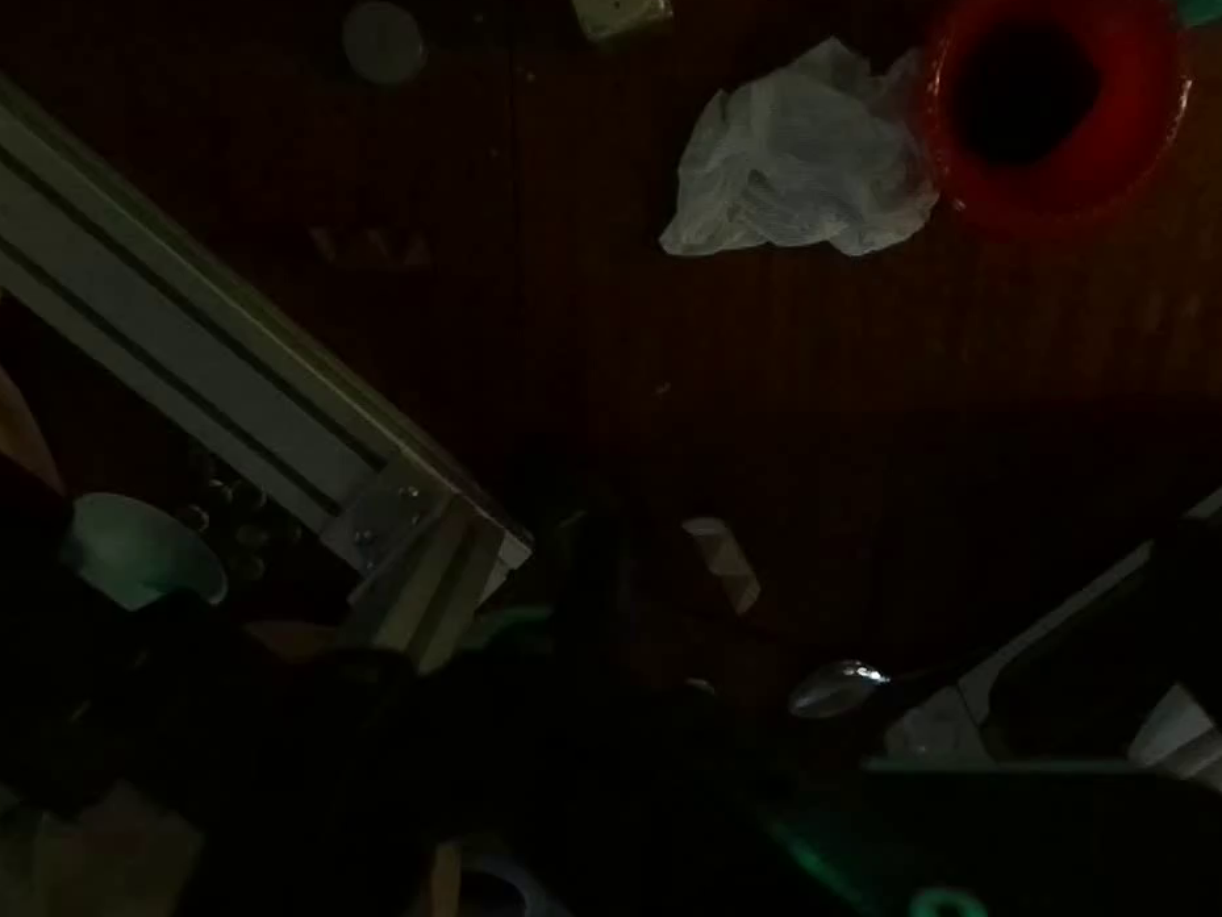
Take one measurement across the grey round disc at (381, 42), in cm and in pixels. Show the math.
Actual size ≈ 4.3 cm
Edge pixels: (343, 42), (424, 42)
Size in pixels = 424 - 343 = 81 px
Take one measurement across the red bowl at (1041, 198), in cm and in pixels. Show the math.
Actual size ≈ 14.6 cm
Edge pixels: (921, 103), (1185, 103)
Size in pixels = 1185 - 921 = 264 px
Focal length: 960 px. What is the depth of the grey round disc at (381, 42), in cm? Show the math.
Distance = focal length × actual size / size in pixels = 960 × 4.3 / 81 = 51.0 cm
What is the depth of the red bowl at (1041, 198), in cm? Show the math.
Distance = focal length × actual size / size in pixels = 960 × 14.6 / 264 = 53.1 cm
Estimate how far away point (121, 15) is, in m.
0.53
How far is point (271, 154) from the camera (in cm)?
55.6
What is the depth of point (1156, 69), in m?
0.53
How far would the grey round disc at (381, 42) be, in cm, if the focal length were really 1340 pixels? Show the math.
Distance = focal length × actual size / size in pixels = 1340 × 4.3 / 81 = 71.1 cm
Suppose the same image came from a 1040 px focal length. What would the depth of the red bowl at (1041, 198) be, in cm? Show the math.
Distance = focal length × actual size / size in pixels = 1040 × 14.6 / 264 = 57.5 cm
